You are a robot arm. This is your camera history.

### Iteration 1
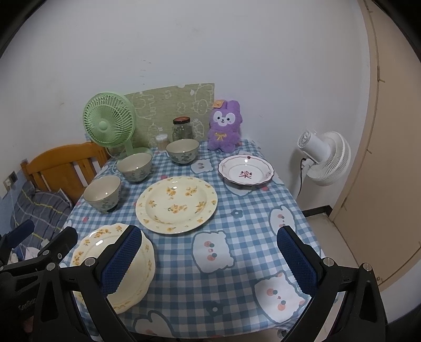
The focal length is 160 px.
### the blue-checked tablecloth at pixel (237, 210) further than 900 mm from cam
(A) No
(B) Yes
A


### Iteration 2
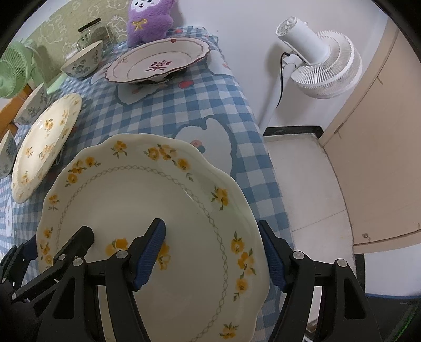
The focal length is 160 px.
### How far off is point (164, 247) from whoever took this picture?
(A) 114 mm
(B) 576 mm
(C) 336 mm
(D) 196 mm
A

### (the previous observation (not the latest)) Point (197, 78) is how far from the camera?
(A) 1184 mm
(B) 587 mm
B

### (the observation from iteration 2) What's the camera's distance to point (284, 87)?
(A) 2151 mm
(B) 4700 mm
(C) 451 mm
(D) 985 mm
C


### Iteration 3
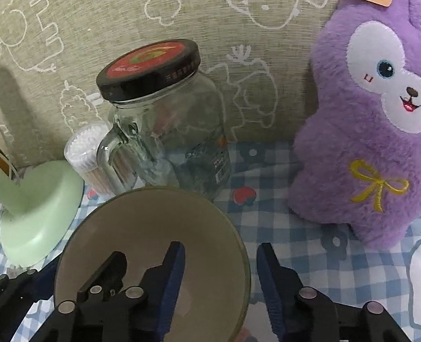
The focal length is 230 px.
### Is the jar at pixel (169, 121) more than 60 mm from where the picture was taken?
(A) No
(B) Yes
B

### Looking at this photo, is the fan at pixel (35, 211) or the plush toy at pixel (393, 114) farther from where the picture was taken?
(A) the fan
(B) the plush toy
A

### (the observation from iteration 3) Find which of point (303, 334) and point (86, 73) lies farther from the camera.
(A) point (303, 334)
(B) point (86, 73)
B

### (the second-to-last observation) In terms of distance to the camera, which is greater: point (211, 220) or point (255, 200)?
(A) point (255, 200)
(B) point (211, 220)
A


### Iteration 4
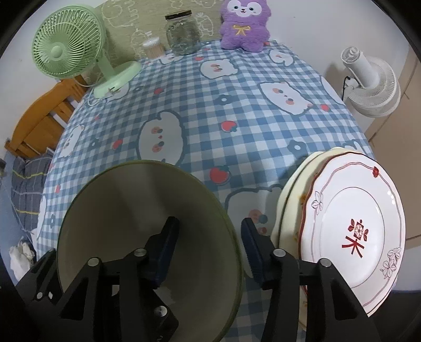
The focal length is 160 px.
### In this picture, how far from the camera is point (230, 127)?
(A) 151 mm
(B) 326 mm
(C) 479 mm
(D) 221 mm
D


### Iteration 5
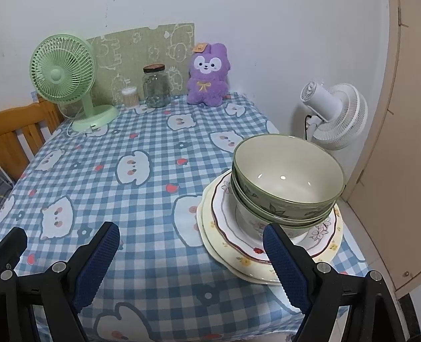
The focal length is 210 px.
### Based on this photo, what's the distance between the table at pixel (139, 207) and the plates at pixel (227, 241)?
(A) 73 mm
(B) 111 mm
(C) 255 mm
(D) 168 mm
D

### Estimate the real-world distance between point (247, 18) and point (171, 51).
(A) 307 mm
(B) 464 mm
A

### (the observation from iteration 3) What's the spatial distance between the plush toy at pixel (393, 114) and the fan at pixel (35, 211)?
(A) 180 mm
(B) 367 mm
B

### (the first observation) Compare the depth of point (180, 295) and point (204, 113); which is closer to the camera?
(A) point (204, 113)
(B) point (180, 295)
B

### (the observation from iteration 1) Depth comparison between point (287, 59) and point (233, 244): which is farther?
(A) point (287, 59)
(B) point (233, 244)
A

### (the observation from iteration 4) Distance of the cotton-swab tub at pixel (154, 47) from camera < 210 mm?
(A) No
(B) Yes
A

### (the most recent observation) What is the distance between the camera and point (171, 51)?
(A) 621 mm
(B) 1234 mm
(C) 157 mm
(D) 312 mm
A

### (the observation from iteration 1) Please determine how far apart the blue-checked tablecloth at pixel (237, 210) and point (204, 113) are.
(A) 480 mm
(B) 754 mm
A

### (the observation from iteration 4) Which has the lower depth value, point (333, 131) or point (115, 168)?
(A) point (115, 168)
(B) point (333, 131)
A

